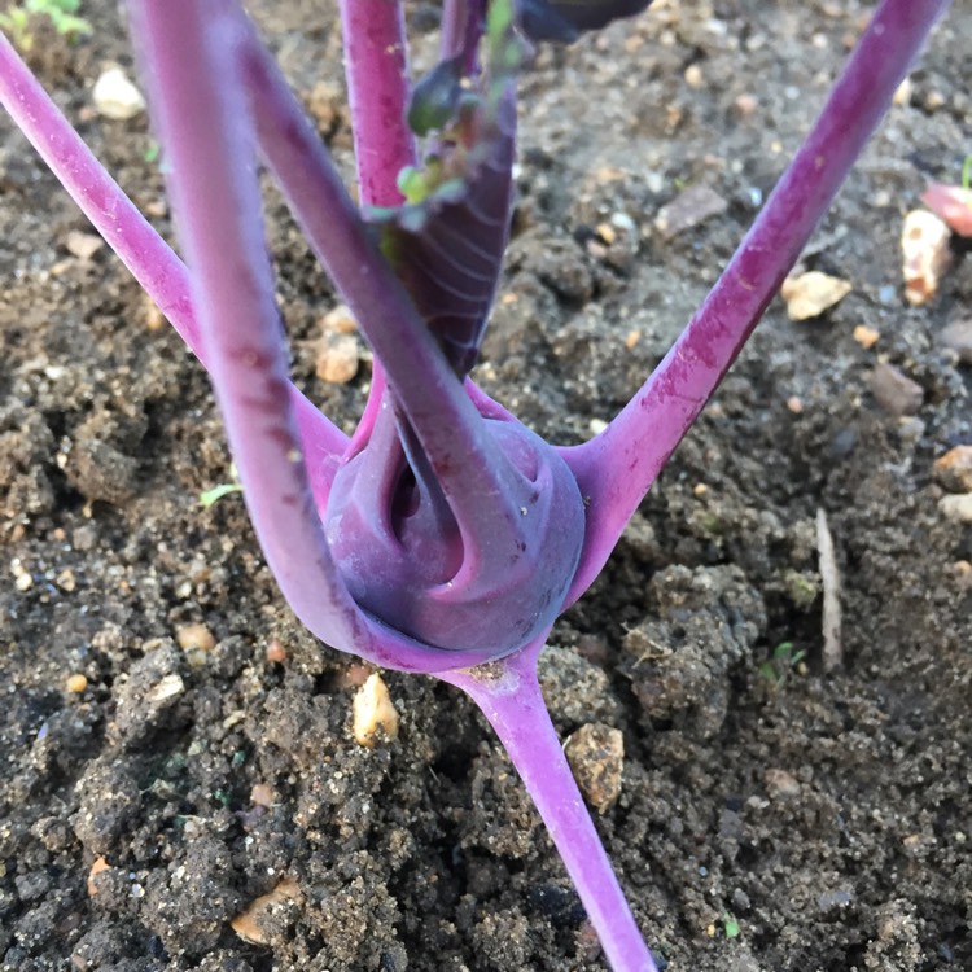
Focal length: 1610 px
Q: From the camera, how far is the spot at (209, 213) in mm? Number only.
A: 253
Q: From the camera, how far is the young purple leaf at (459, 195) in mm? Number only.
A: 275
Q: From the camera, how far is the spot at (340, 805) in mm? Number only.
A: 399
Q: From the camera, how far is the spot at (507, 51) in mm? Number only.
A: 268
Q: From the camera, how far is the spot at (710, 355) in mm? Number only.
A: 322
